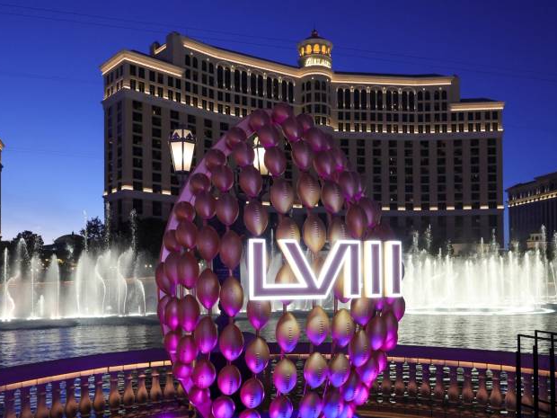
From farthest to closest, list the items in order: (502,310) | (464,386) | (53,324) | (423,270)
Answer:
(423,270) > (502,310) > (53,324) > (464,386)

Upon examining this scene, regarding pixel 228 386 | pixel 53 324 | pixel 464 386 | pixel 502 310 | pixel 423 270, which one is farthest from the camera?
pixel 423 270

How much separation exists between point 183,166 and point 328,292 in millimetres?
4189

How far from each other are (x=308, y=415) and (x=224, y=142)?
11.6ft

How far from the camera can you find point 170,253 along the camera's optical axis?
7.97 m

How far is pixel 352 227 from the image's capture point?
7.67 metres

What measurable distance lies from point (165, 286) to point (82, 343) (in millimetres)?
16070

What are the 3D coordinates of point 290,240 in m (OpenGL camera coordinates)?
(0.14, -0.35, -6.94)

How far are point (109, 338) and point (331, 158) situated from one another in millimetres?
18864

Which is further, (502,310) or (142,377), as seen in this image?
(502,310)

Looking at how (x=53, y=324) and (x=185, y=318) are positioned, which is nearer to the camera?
(x=185, y=318)

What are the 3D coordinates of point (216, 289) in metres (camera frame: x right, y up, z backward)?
(-0.73, -0.96, -7.28)

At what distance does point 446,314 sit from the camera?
122 feet

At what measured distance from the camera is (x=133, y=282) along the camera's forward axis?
46.7 m

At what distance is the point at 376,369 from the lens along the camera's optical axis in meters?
7.85

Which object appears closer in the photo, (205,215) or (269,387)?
(205,215)

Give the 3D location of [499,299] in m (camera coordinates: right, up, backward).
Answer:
(19.43, -7.99, -54.36)

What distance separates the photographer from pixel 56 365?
9.07m

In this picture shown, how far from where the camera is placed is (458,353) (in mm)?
9823

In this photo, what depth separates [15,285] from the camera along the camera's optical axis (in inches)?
1802

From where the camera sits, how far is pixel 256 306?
6.97 metres

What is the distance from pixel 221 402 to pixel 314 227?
2334 mm

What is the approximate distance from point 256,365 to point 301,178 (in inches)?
90.9
